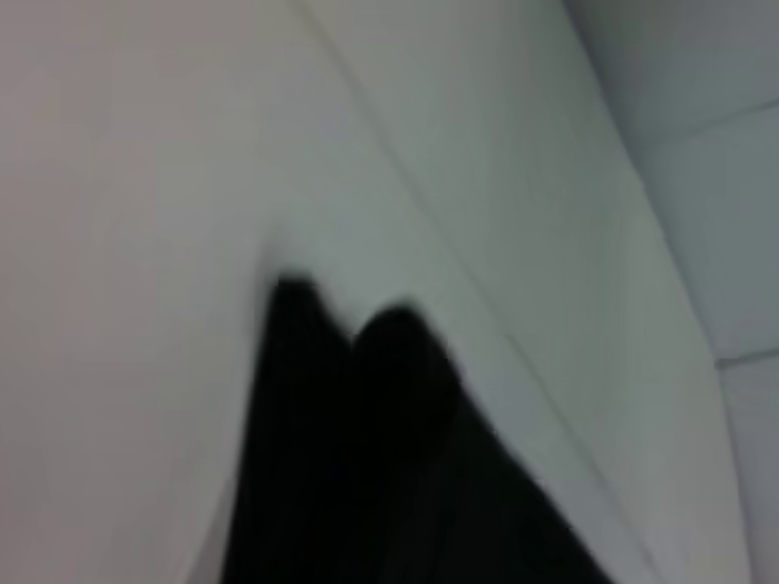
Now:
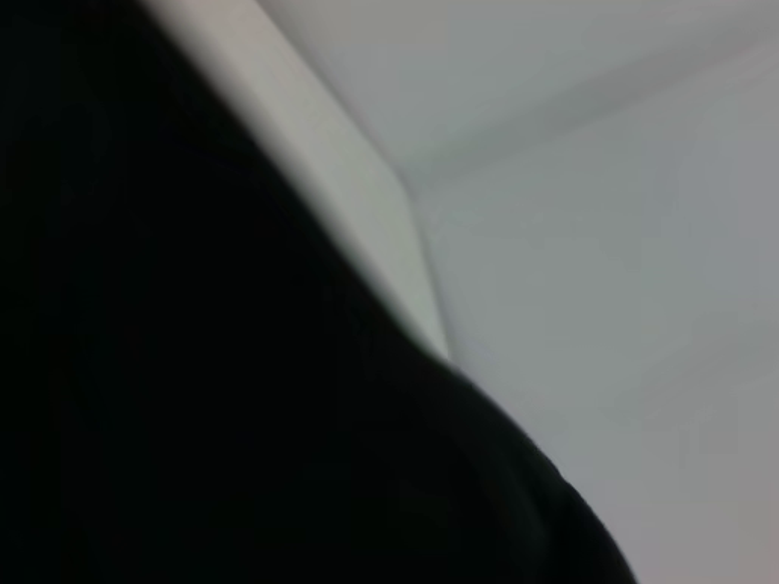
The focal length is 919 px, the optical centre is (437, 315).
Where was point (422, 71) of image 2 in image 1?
[776, 317]
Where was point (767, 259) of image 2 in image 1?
out of view
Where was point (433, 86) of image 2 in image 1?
out of view
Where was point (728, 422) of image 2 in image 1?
out of view
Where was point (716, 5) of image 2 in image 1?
out of view
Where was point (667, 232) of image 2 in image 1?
out of view
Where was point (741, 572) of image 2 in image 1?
out of view
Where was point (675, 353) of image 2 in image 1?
out of view
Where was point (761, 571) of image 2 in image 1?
out of view
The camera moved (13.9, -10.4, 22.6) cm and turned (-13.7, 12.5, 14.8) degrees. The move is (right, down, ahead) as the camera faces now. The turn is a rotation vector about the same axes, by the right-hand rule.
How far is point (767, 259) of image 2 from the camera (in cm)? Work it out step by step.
Match in image 1: out of view, so can't triangulate
Estimated depth ≈ 86.1 cm
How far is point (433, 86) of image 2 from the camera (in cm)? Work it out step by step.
Match in image 1: out of view, so can't triangulate
Estimated depth ≈ 102.2 cm
